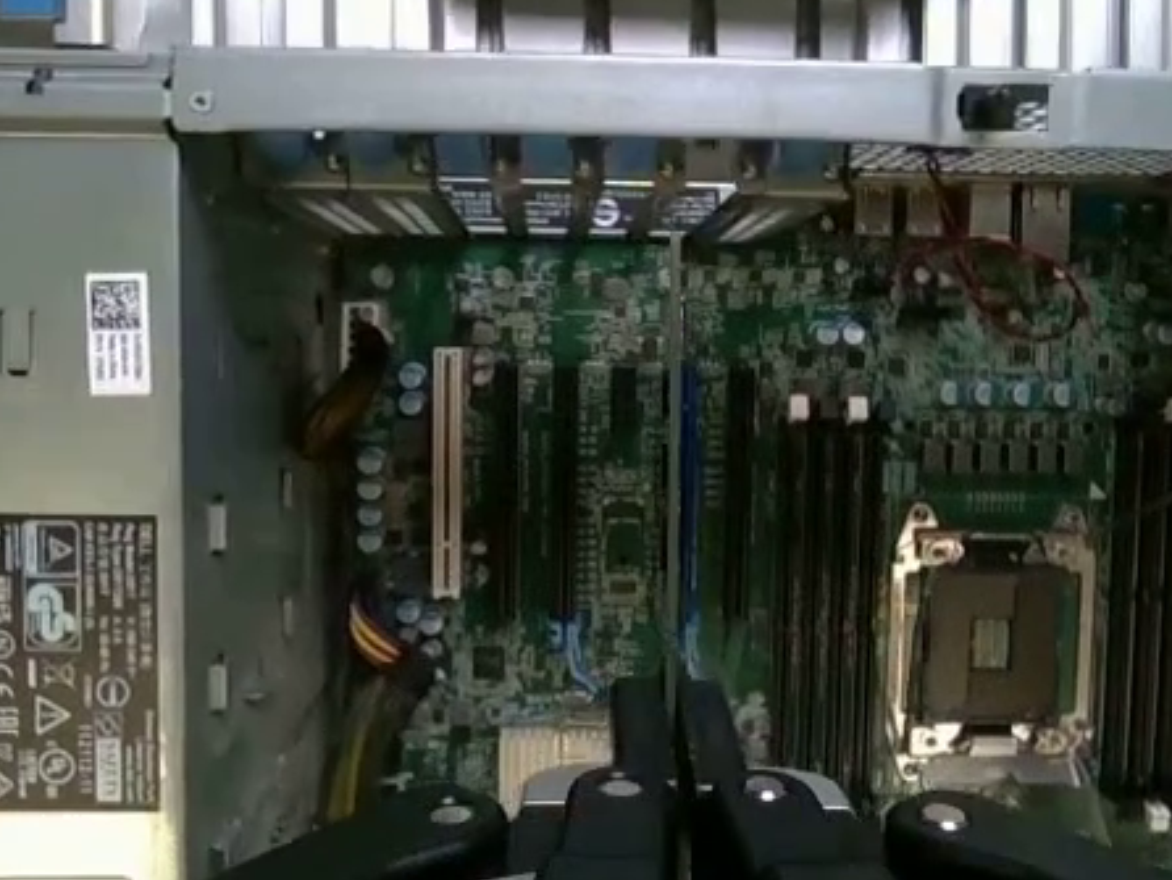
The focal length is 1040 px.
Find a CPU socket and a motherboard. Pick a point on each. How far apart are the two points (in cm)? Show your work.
CPU socket: at (991, 610), depth ≈ 37.6 cm
Motherboard: at (892, 421), depth ≈ 36.5 cm
Gap across the image ≈ 8.0 cm
Depth gap = 37.6 - 36.5 = 1.1 cm
Total distance = sqrt(gap across the image^2 + depth gap^2) = sqrt(8.0^2 + 1.1^2) = 8.1 cm
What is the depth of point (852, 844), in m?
0.10
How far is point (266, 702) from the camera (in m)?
0.29
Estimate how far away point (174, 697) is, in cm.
22.2
